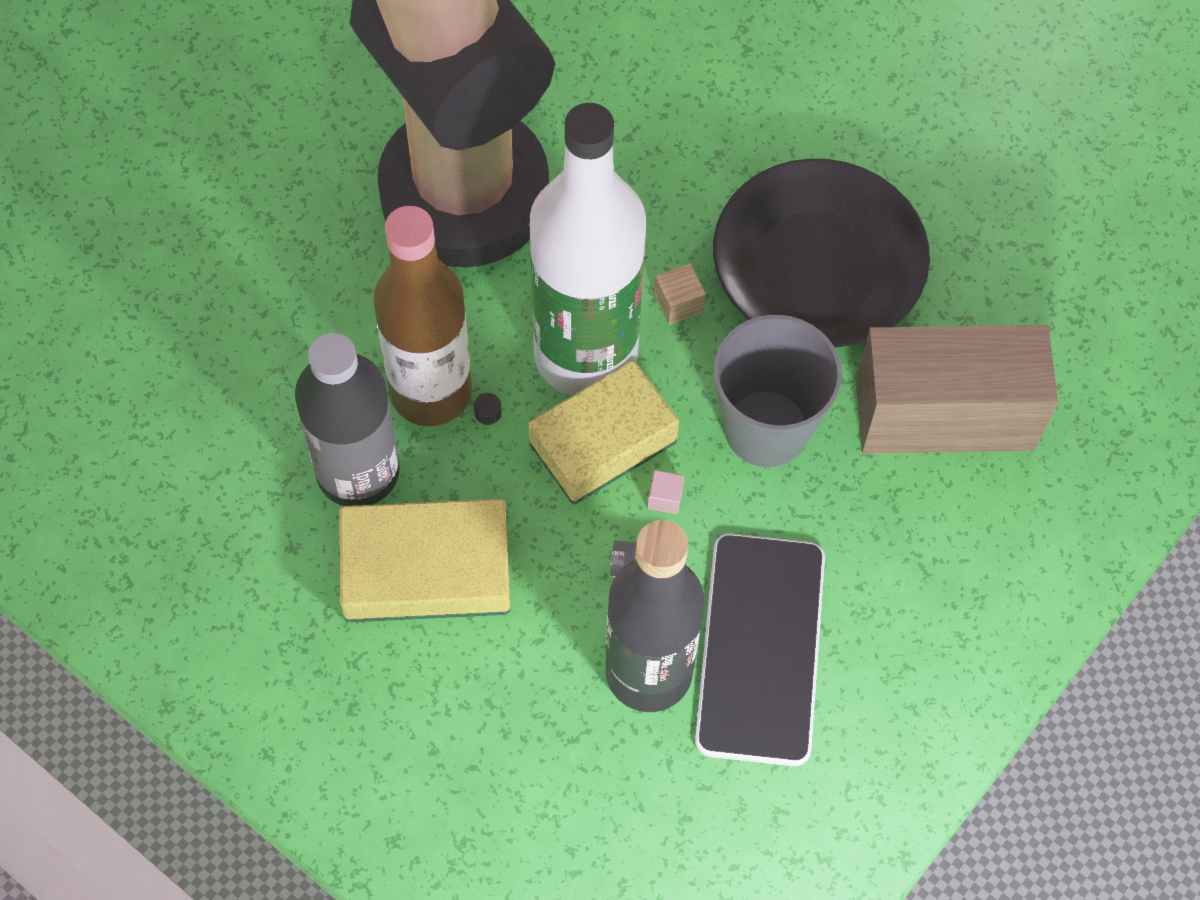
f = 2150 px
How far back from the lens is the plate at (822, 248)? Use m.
Roughly 1.60 m.

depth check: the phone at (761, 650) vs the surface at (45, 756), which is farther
The surface at (45, 756).

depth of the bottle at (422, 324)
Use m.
Roughly 1.41 m.

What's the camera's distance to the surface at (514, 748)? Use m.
Roughly 1.45 m.

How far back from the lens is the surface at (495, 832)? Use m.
Roughly 1.42 m.

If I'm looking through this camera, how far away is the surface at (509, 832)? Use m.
Roughly 1.42 m.

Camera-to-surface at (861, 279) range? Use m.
Roughly 1.59 m.

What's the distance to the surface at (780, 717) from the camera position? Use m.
Roughly 1.45 m.

